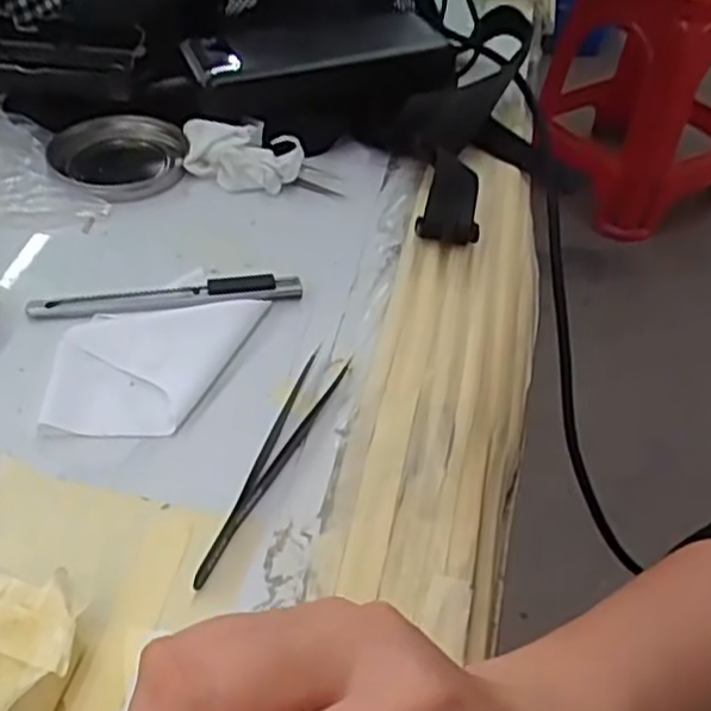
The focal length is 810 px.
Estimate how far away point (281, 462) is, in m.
0.316
